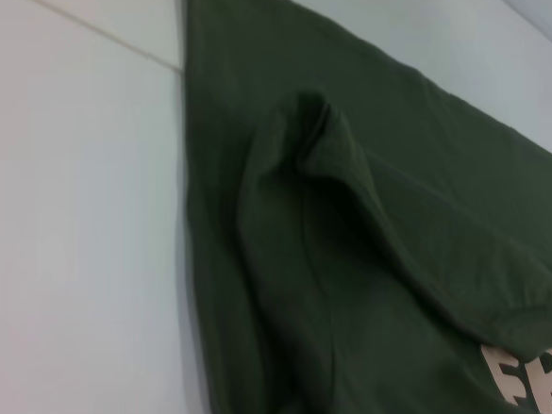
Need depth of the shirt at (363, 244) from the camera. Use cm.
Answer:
30.9 centimeters
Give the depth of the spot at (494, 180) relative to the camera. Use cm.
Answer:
47.8 centimeters
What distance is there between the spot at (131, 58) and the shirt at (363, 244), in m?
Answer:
0.154 meters
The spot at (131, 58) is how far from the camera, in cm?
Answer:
29.0 centimeters
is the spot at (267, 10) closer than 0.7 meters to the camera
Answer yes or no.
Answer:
yes
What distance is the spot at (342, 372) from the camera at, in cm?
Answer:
24.7 centimeters
